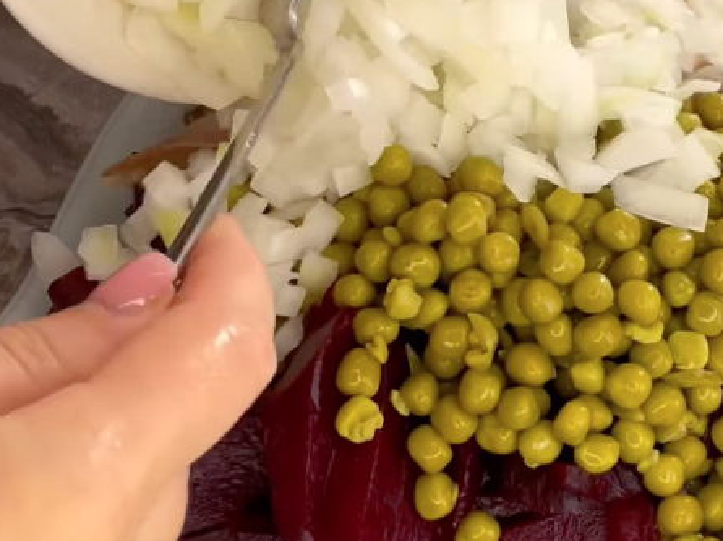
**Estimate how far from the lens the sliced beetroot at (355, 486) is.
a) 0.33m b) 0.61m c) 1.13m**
a

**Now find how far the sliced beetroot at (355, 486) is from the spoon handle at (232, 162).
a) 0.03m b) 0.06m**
b

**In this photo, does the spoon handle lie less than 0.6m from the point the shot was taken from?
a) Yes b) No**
a

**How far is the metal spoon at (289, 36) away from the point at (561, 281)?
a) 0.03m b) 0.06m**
b

